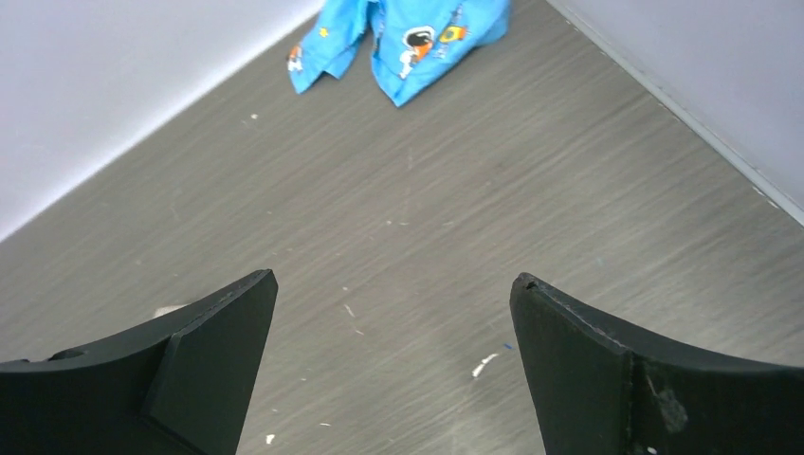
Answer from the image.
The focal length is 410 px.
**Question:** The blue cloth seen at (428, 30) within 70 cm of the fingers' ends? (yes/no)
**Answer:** yes

